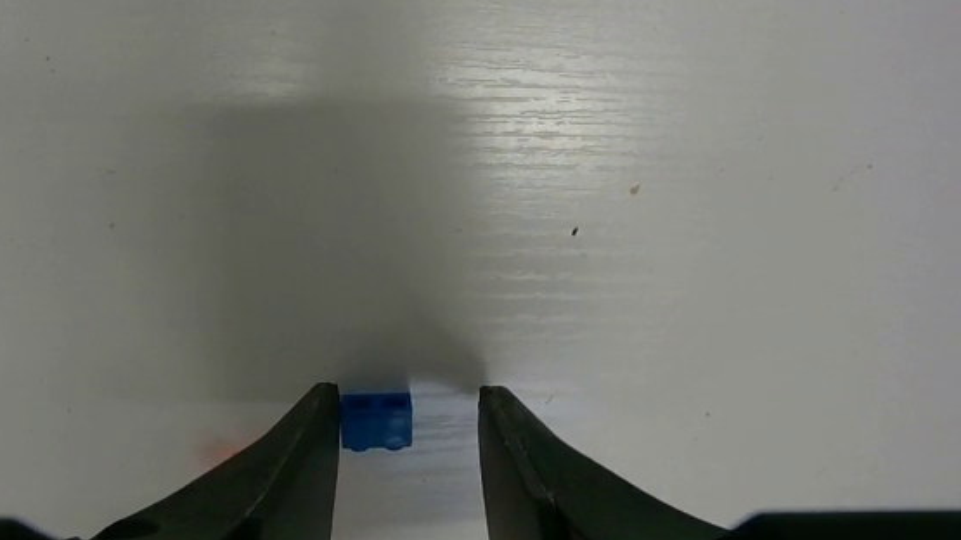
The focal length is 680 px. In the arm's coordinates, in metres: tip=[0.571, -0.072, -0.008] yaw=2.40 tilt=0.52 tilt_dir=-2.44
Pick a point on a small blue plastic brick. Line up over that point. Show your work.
Small blue plastic brick: at (374, 416)
Where the gripper would land: (406, 398)
Offset right in the picture ≈ -0.007 m
Offset up in the picture ≈ -0.003 m
Picture right, in the arm's axes = (cos(yaw), sin(yaw)) = (cos(2.40), sin(2.40)) = (-0.737, 0.675)
Picture up, in the arm's axes = (-sin(yaw), cos(yaw)) = (-0.675, -0.737)
Move = offset right · picture right + offset up · picture up = -0.007 · (-0.737, 0.675) + (-0.003) · (-0.675, -0.737) = (0.007, -0.003) m
Goal = tip + move = (0.571, -0.072) + (0.007, -0.003) = (0.578, -0.075) m
Length of the move = √(0.007² + (-0.003)²) = 0.008 m
Lined up already (within 0.02 m)? 0.008 < 0.02, so yes
